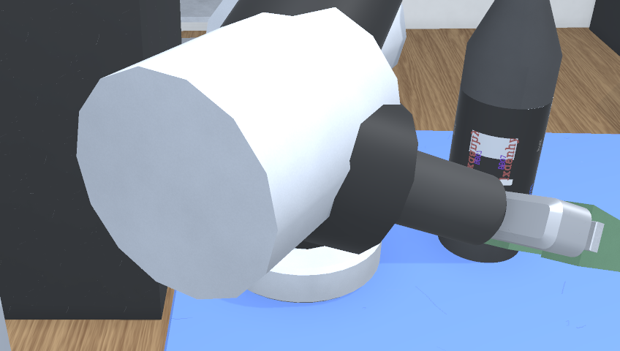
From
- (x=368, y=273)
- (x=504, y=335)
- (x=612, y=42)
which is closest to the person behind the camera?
(x=504, y=335)

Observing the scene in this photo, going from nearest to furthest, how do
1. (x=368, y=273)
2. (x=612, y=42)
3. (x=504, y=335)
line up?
(x=504, y=335) → (x=368, y=273) → (x=612, y=42)

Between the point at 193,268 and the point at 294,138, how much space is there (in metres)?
0.077

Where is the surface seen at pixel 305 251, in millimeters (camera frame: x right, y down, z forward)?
(-3, 62, 610)

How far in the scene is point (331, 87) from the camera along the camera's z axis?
1.091 ft

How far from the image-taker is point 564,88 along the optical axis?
2.692m

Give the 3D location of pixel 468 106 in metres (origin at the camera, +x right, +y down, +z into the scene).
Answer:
(0.130, -0.057, 0.614)

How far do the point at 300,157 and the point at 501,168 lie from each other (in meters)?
0.354

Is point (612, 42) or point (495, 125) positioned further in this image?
point (612, 42)

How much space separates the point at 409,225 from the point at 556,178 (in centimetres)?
46.3

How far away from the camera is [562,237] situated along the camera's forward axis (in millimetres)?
381

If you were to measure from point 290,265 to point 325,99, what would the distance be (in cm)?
28.6

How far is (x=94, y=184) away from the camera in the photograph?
0.343 meters

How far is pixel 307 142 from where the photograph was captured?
0.308 metres

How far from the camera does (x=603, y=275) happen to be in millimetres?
658

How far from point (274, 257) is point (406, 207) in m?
0.101

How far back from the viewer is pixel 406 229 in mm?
707

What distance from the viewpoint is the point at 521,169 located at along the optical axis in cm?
62.2

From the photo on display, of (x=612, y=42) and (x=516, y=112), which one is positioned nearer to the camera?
(x=516, y=112)

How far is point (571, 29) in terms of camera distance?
3292 mm

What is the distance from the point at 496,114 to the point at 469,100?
27 mm

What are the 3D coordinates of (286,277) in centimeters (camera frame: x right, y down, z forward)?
(-1.8, 8.0, 59.0)
